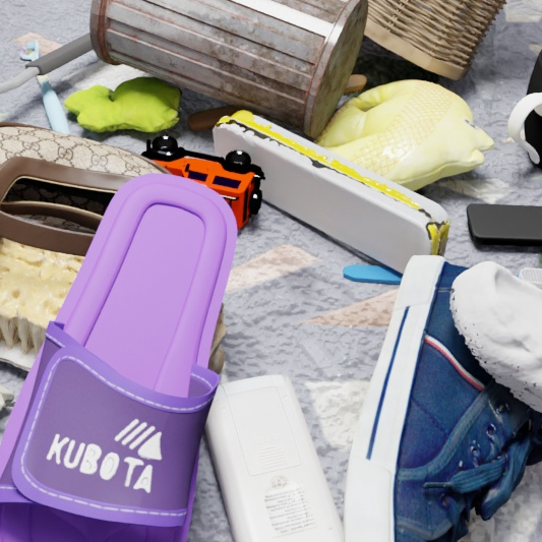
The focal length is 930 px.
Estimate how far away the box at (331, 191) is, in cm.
71.9
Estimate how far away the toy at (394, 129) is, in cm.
79.6
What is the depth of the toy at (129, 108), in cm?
80.7
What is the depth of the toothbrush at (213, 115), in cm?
83.5
